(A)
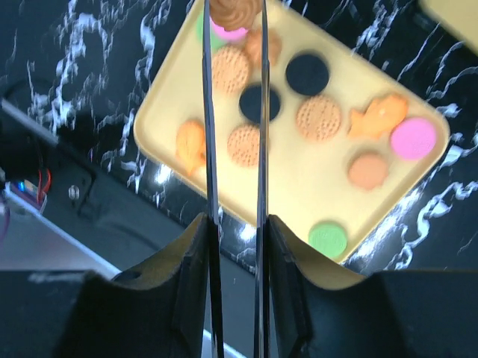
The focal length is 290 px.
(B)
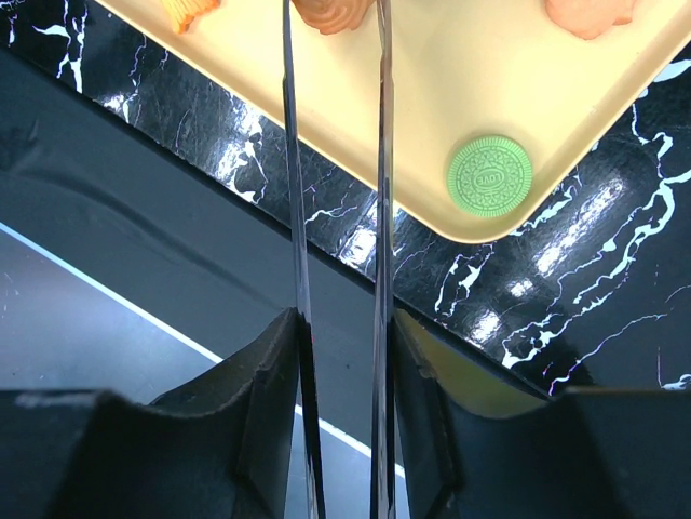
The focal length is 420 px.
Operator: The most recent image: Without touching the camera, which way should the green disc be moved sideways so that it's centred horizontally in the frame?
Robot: left
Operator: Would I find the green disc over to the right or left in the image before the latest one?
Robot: right
